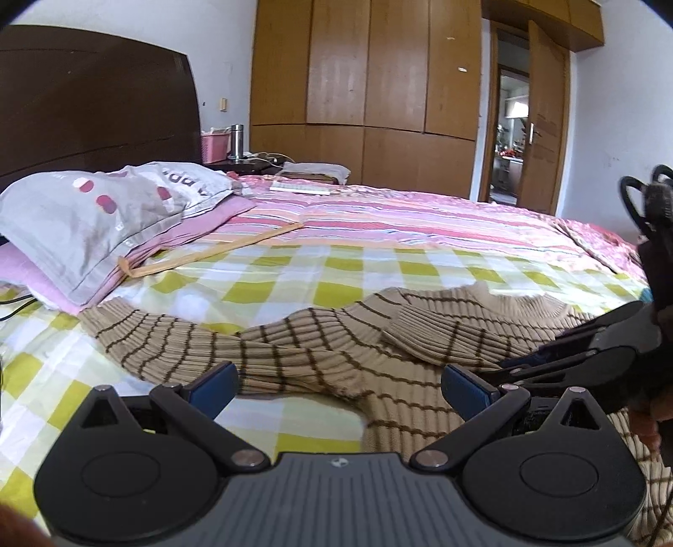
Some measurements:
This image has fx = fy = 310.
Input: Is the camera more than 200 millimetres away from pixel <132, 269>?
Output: yes
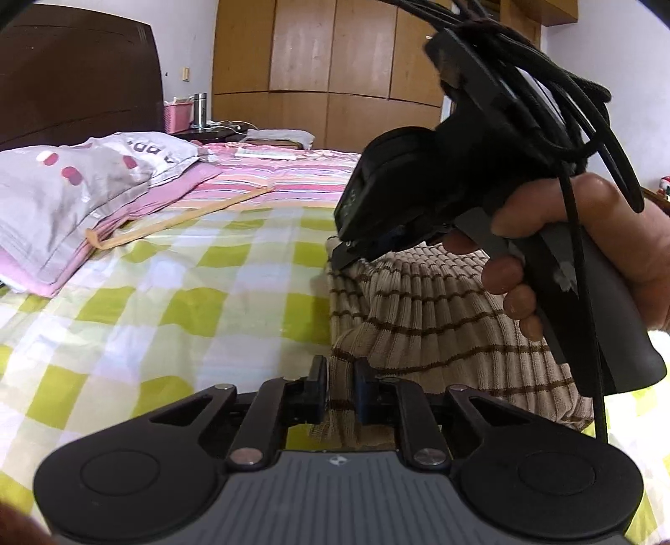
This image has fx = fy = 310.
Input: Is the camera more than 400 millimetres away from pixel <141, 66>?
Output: yes
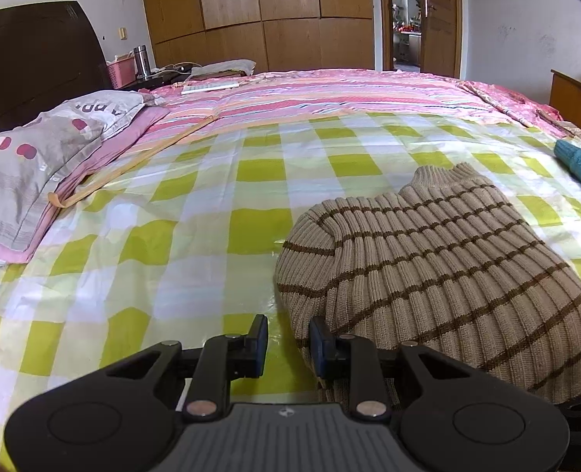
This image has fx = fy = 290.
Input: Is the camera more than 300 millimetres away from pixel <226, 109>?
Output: yes
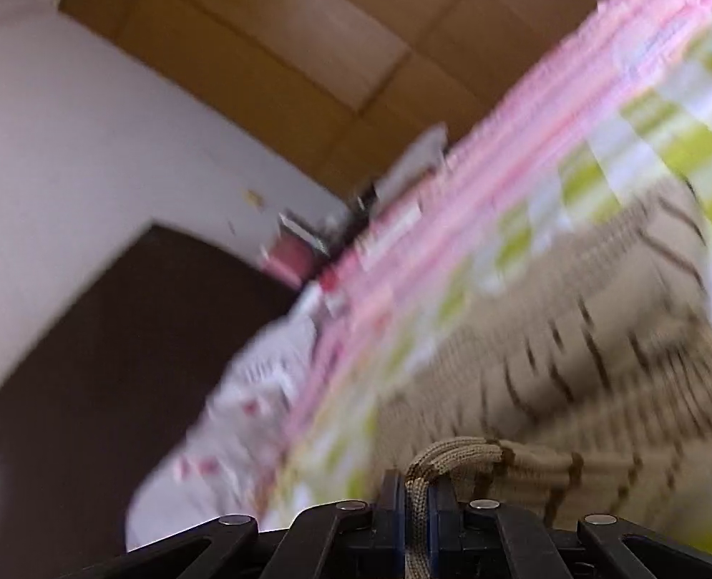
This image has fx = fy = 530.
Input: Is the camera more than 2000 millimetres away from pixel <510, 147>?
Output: no
